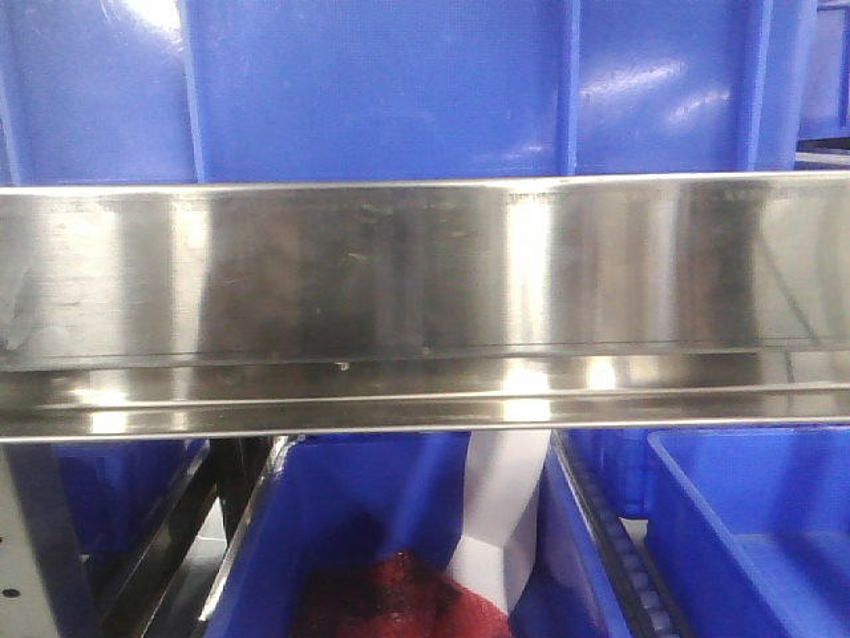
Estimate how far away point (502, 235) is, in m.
0.24
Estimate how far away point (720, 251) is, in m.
0.25
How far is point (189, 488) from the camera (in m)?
1.07
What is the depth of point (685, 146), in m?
0.25
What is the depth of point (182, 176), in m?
0.25
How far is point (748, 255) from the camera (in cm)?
24.7
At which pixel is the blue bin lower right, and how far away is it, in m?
(748, 524), 0.913 m
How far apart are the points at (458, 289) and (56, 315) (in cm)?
15.2
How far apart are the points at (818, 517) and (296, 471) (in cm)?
73.2
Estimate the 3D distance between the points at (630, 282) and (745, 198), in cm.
5.1
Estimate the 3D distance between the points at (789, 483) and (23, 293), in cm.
96.8
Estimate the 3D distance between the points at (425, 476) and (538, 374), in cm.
61.4
